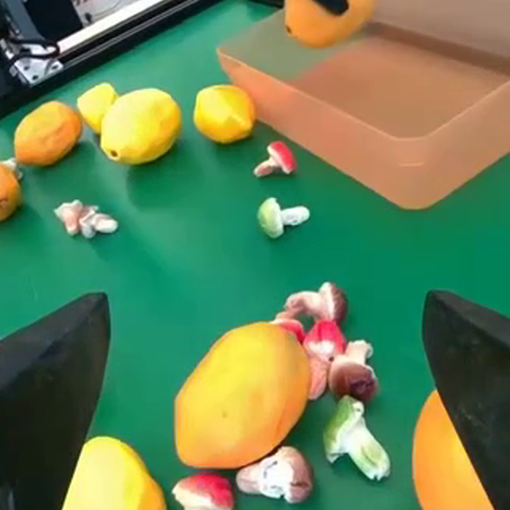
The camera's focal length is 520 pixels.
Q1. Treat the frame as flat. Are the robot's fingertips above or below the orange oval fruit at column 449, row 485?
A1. above

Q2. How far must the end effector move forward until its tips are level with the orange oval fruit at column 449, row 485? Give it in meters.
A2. 0.043

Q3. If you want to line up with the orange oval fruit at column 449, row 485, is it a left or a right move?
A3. right

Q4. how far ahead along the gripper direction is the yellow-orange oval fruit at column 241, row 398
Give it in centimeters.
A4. 9.9

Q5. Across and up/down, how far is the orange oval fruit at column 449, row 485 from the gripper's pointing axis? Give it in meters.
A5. 0.070 right; 0.093 down

